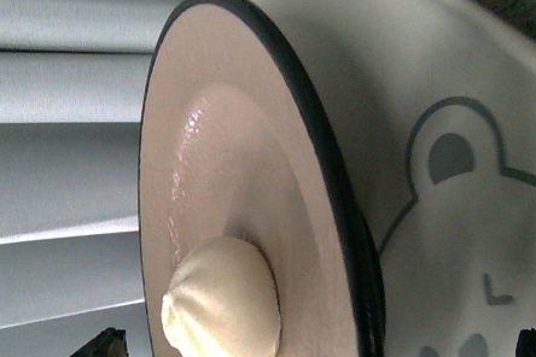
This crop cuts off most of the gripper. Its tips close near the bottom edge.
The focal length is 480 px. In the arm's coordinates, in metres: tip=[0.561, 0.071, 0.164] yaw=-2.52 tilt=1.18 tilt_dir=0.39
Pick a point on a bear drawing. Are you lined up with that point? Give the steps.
Bear drawing: at (488, 338)
Going straight down, the gripper lands at: (492, 303)
Offset right in the image ≈ 0.000 m
Offset up in the image ≈ -0.009 m
Image right, in the arm's axes = (cos(yaw), sin(yaw)) = (cos(-2.52), sin(-2.52)) = (-0.813, -0.582)
Image up, in the arm's axes = (-sin(yaw), cos(yaw)) = (0.582, -0.813)
Move = offset right × image right + offset up × image up = 0.000 × (-0.813, -0.582) + (-0.009) × (0.582, -0.813) = (-0.005, 0.007) m
Target = tip + move = (0.561, 0.071) + (-0.005, 0.007) = (0.556, 0.078) m
Length of the move = √((-0.005)² + 0.007²) = 0.009 m
Lined up (within 0.02 m)? 0.009 < 0.02, so yes
